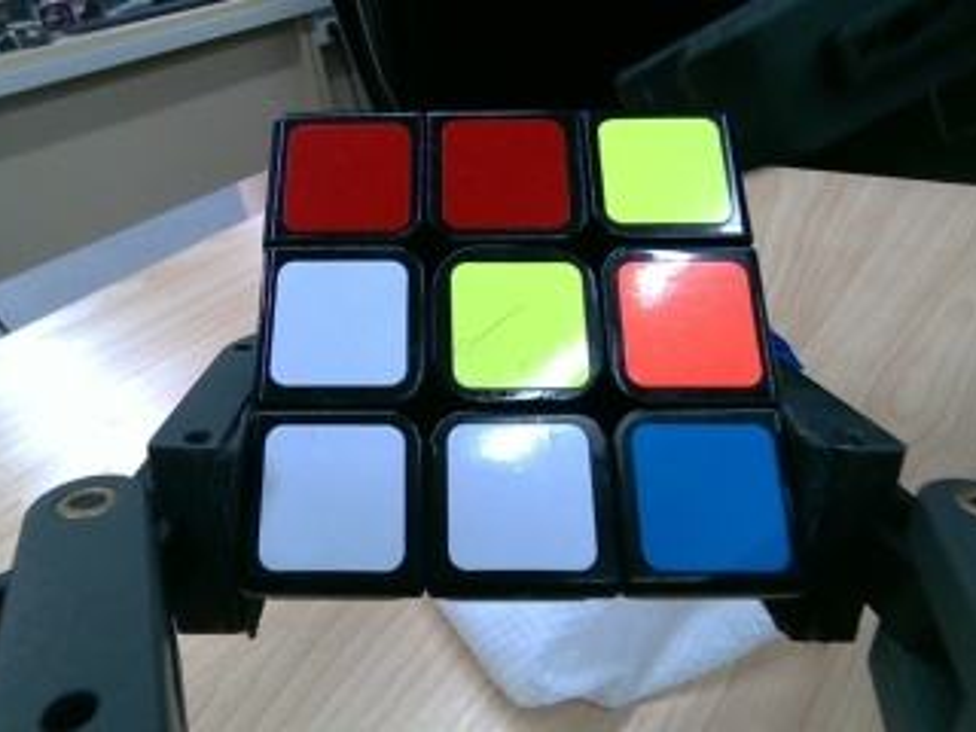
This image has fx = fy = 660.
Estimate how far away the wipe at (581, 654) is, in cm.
19.0
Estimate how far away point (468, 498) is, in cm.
7.3
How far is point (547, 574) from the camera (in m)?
0.072
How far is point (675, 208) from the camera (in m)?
0.084
